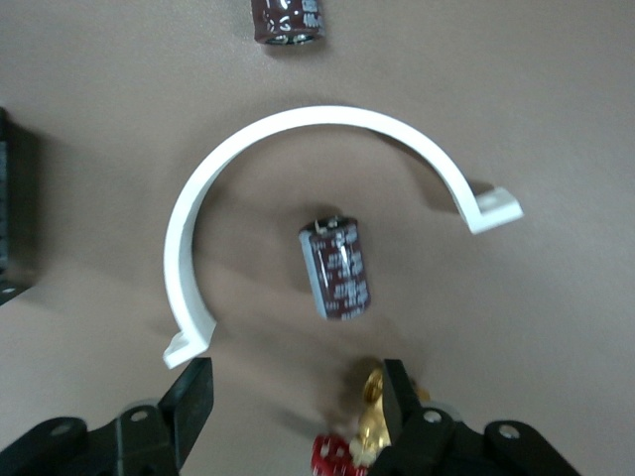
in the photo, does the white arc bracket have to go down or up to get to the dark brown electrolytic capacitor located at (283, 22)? up
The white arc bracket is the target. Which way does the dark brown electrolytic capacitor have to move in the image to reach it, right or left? right
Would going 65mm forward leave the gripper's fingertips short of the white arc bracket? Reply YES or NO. NO
